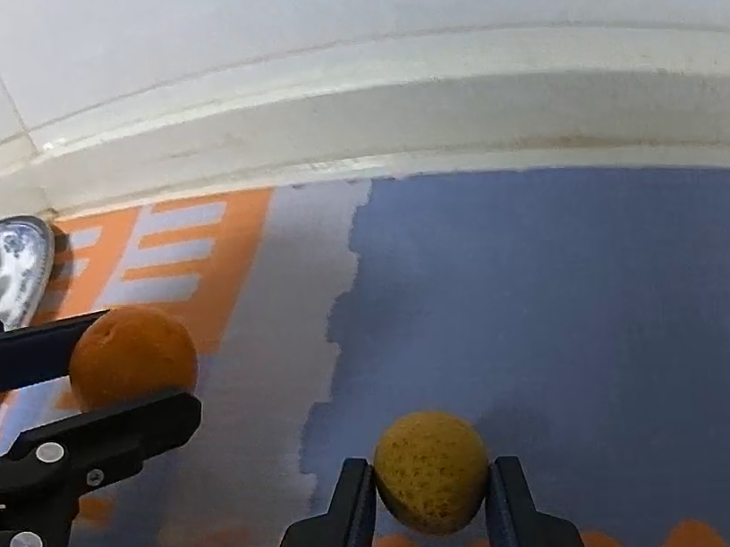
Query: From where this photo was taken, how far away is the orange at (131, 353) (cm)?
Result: 13.6 cm
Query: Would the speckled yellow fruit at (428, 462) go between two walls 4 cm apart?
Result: Yes
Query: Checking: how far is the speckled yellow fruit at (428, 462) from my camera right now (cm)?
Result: 10.8 cm
